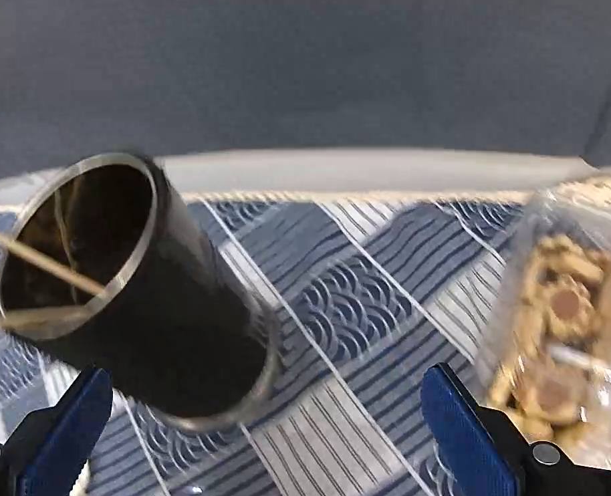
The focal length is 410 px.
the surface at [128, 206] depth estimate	204 millimeters
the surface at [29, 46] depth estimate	290 millimeters
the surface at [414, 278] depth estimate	287 millimeters
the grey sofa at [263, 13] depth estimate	251 millimeters
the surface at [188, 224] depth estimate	179 millimeters
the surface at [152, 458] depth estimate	254 millimeters
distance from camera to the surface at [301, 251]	322 millimeters
